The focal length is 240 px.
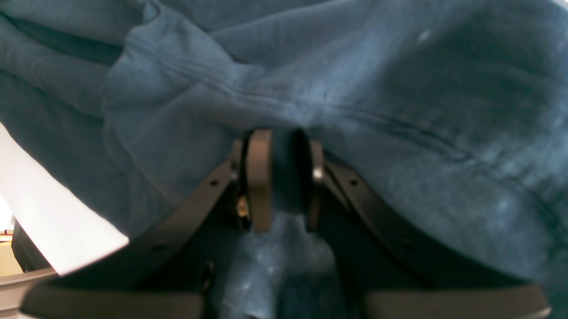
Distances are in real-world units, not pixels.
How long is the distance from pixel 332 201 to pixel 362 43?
69mm

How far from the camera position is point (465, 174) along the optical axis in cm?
9.1

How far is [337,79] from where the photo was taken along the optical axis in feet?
0.336

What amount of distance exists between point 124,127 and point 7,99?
117mm

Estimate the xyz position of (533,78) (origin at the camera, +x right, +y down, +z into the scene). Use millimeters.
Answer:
(90, -30, 87)

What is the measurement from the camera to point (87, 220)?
171 mm

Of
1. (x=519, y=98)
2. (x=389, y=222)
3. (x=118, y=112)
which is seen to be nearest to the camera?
(x=389, y=222)

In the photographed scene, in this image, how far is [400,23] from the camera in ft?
0.326

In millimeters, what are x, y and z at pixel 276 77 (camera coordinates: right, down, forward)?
(-3, -37, 109)

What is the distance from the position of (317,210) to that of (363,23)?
0.080m

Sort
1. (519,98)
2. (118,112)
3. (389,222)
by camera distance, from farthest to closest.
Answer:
1. (118,112)
2. (519,98)
3. (389,222)

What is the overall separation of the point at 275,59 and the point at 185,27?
0.053 meters

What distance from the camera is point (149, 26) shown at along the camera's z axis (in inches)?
4.98

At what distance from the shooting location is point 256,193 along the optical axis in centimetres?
8.7

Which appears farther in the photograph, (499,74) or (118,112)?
(118,112)

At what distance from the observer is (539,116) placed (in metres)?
0.085

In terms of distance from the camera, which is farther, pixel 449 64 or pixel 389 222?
pixel 449 64

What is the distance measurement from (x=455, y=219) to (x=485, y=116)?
40 millimetres

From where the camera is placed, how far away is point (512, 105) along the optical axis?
3.49 inches

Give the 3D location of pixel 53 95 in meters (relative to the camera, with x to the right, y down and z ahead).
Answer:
(-0.150, -0.042, 0.156)

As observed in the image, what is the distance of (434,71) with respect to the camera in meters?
0.098

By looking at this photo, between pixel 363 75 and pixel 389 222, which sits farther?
pixel 363 75

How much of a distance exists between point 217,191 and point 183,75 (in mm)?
76
